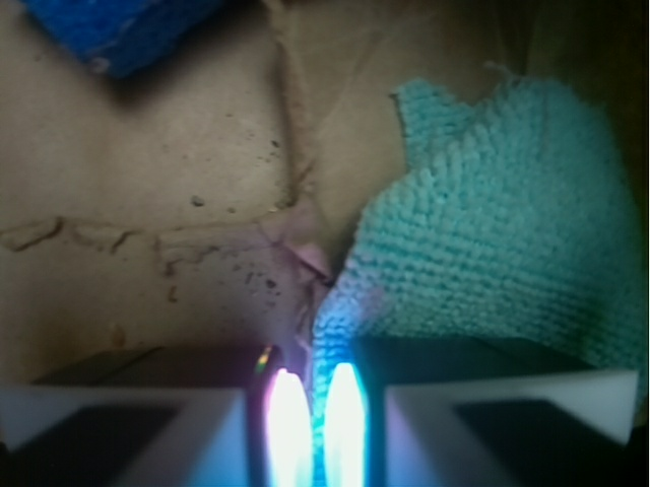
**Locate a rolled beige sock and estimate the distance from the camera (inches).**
I can't find the rolled beige sock in this picture.

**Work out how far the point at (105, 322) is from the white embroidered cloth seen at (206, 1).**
I can't see the white embroidered cloth here.

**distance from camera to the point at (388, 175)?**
Depth: 2.5 in.

